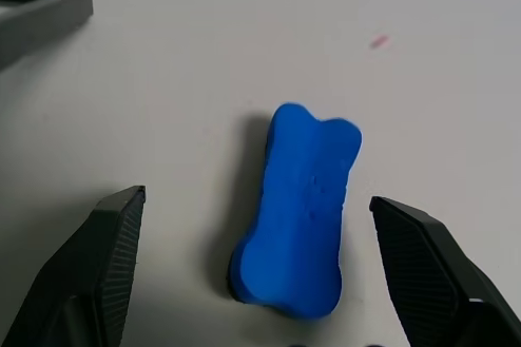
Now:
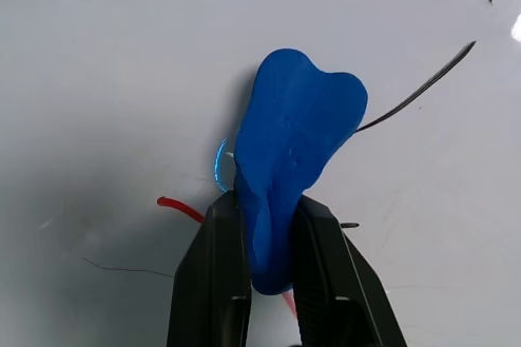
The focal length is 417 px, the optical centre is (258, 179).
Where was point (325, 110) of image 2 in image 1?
moved
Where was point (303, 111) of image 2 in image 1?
moved
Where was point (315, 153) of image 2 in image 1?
moved
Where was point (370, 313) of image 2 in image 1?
on the gripper
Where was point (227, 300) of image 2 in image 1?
on the gripper
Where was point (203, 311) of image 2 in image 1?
on the gripper
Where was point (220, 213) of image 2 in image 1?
on the gripper
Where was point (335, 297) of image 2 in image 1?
on the gripper
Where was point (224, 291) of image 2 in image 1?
on the gripper
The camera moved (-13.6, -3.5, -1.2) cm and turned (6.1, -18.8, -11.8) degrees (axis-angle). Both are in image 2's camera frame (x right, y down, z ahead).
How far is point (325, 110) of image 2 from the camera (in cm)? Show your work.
Same point in image 1: it moved, so can't triangulate
Depth ≈ 13.1 cm
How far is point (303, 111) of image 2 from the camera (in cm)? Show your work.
Same point in image 1: it moved, so can't triangulate
Depth ≈ 13.1 cm
